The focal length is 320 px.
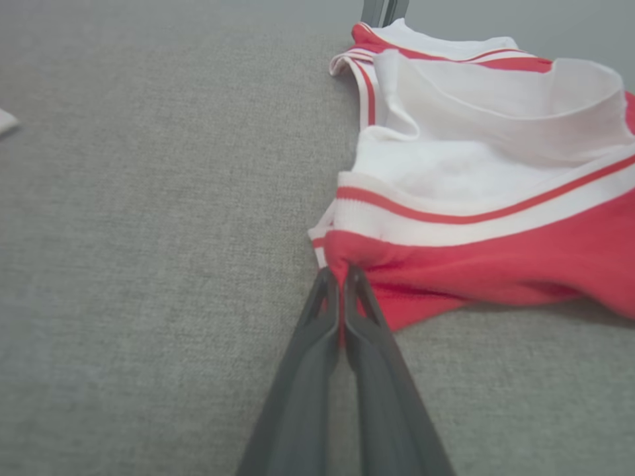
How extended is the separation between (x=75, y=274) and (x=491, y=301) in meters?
0.141

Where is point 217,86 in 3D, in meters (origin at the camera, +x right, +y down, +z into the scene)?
(-0.053, -0.082, 0.182)

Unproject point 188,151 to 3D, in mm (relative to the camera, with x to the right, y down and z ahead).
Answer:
(-55, -37, 147)

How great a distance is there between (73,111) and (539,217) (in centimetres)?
21.1

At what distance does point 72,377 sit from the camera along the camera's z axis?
9.1 centimetres

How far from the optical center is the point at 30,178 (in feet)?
0.425

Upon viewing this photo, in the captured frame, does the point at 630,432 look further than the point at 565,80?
No

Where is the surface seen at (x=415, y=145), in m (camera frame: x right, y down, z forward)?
(0.043, -0.040, 0.139)

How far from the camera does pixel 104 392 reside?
0.296ft

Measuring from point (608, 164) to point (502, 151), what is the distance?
0.047m

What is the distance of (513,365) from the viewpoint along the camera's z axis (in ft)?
0.337

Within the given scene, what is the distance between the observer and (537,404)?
9.6 cm

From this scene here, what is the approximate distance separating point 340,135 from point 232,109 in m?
0.056

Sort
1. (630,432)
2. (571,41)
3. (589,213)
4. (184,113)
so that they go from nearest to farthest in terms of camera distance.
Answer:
(630,432)
(589,213)
(184,113)
(571,41)

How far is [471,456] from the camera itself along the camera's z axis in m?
0.088

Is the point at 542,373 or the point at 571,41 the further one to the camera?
the point at 571,41

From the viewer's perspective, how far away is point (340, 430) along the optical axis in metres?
0.088

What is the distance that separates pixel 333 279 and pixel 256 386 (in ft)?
0.125

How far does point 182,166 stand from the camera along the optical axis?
0.140 meters

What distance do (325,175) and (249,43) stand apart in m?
0.139

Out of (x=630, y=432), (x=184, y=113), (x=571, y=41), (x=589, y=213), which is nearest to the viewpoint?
(x=630, y=432)

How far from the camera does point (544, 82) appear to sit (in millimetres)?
149
